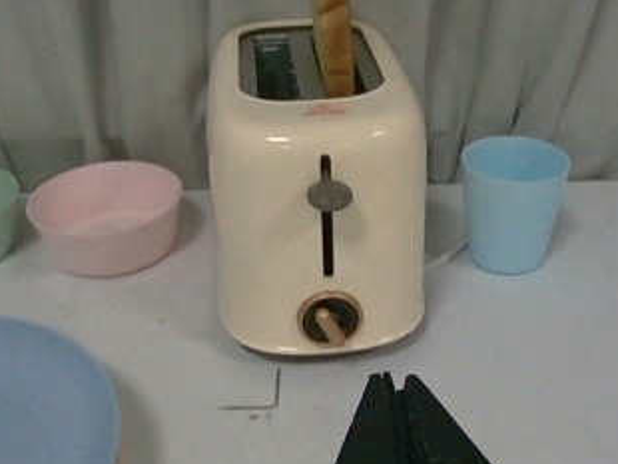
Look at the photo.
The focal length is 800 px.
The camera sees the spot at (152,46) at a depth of 0.628 m.
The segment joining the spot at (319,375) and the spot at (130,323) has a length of 0.144 m.
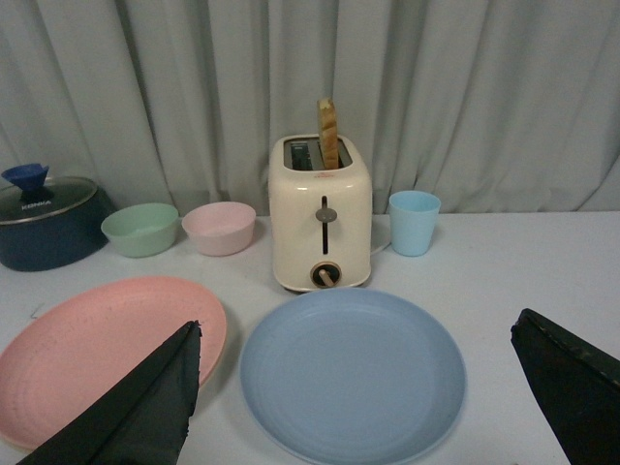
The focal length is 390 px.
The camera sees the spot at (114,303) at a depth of 0.498 m.
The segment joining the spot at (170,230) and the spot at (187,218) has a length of 0.033 m.
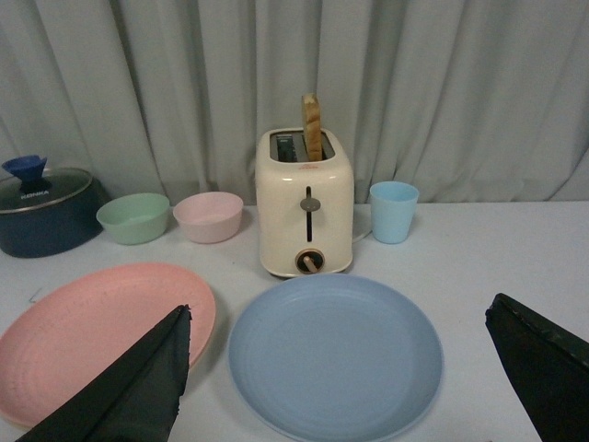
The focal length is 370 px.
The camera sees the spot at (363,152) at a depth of 0.668 m.
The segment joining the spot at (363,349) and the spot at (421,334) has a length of 0.067 m.
